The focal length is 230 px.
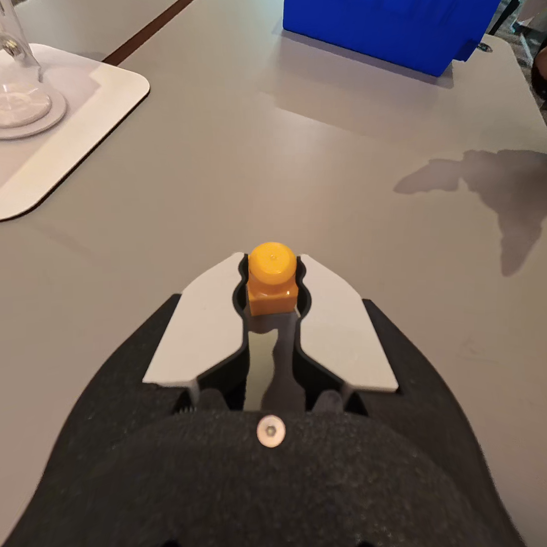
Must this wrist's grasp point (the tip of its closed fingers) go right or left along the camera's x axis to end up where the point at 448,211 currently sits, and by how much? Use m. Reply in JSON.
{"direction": "right", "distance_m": 0.185}

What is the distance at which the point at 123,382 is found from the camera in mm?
62

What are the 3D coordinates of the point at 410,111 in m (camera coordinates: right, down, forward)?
(0.187, -0.221, 0.314)

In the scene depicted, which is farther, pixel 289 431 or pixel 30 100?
pixel 30 100

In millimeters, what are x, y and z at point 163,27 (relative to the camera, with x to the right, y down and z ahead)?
(-158, -352, 329)

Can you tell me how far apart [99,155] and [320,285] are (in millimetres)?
247

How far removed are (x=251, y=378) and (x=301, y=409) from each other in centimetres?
3.8

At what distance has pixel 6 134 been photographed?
20.2 cm

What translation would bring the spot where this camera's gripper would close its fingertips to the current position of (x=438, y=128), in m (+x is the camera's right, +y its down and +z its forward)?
(0.220, -0.182, 0.161)

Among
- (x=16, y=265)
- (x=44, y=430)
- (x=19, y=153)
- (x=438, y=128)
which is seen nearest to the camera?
(x=44, y=430)

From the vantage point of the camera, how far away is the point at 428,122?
308 mm

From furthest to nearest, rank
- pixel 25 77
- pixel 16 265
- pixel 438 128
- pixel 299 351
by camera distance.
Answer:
pixel 438 128
pixel 25 77
pixel 16 265
pixel 299 351

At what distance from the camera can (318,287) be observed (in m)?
0.099

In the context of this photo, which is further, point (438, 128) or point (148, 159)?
point (438, 128)

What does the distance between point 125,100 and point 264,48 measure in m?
0.226

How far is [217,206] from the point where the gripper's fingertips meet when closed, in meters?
0.096

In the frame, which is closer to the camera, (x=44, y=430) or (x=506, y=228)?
(x=44, y=430)

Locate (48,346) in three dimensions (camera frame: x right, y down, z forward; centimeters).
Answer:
(-14.3, 4.6, 14.6)

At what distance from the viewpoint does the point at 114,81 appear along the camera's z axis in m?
0.260

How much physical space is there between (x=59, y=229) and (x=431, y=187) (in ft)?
1.167

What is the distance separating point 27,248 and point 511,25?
476.9 cm

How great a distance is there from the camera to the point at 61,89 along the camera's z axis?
0.243 meters

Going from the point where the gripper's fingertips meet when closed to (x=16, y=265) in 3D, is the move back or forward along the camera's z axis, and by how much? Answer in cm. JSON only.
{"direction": "forward", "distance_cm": 2.1}

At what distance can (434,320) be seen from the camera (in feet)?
0.612

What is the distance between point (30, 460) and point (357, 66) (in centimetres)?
53.8

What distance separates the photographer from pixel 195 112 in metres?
0.259

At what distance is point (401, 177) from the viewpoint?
0.255 meters
